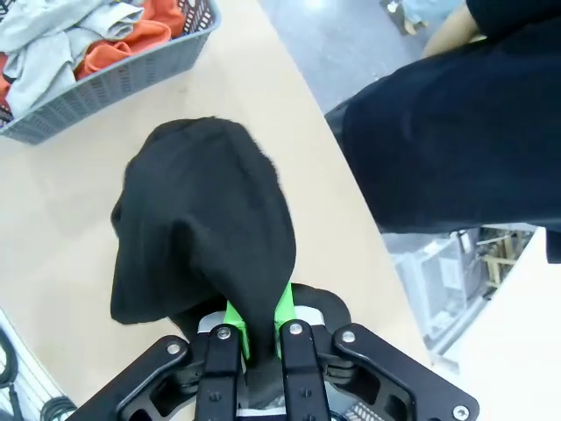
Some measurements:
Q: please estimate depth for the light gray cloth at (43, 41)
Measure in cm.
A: About 23.0 cm.
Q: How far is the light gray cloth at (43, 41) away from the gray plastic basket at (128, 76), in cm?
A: About 12.0 cm.
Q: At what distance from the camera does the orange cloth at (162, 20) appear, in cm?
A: About 35.1 cm.
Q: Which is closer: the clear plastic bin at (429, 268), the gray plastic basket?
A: The gray plastic basket.
